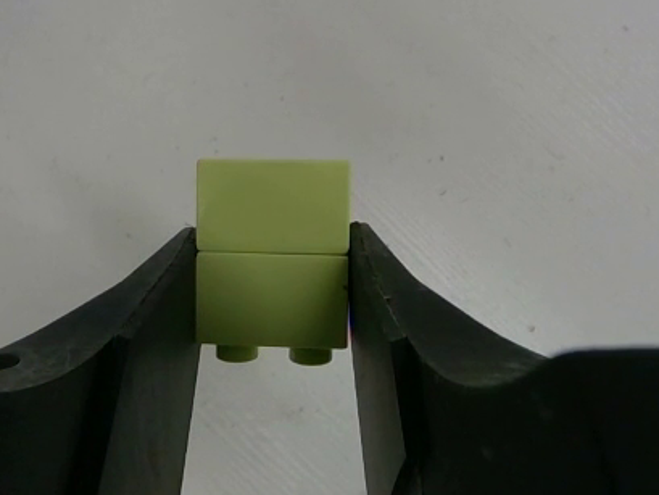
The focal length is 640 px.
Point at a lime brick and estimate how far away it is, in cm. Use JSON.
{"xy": [284, 208], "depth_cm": 13.1}
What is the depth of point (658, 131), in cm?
36.6
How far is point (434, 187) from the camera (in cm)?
34.9
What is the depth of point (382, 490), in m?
0.09
